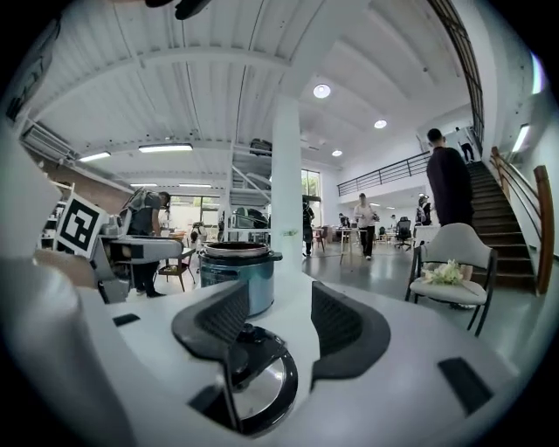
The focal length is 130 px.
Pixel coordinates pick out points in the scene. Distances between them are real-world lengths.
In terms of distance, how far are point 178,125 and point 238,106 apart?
1.281 meters

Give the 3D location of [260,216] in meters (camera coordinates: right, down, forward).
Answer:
(-0.201, -0.030, 1.459)

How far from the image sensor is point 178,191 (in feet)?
14.852

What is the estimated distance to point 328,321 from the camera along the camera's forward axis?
0.067 metres

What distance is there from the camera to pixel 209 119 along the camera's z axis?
72.95 inches

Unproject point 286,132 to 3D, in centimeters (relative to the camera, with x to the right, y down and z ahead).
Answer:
(8.6, -90.1, 122.8)

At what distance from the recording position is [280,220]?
1155 mm

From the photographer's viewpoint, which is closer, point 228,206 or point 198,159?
point 228,206

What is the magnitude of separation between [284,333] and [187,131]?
10.797 ft

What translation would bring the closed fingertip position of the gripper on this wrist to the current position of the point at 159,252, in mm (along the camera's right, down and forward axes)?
(-161, -5, 38)

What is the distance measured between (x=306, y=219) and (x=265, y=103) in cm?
276.1

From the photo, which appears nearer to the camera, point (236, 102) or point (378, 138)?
point (236, 102)

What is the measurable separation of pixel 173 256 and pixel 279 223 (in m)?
1.005

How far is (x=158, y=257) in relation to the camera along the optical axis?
14.4cm

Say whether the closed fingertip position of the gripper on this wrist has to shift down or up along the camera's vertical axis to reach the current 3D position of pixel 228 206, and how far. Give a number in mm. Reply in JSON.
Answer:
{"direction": "up", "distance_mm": 173}

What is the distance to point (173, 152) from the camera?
267.8 centimetres

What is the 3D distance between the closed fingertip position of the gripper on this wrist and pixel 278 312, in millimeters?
382

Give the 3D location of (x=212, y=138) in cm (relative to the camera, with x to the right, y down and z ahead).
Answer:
(-141.9, -173.1, 240.7)

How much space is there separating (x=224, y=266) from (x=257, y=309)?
0.160 m

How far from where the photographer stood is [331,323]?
0.211ft

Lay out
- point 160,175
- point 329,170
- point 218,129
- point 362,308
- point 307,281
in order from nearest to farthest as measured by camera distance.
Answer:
point 362,308
point 307,281
point 218,129
point 160,175
point 329,170

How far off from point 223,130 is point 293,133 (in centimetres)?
178.0

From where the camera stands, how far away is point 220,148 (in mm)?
2555

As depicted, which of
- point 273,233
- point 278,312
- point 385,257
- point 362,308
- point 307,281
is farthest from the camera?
point 385,257

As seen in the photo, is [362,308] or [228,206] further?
[228,206]

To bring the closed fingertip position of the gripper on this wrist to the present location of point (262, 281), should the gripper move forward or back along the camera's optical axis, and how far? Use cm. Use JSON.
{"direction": "forward", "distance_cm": 25.0}

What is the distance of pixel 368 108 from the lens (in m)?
3.452
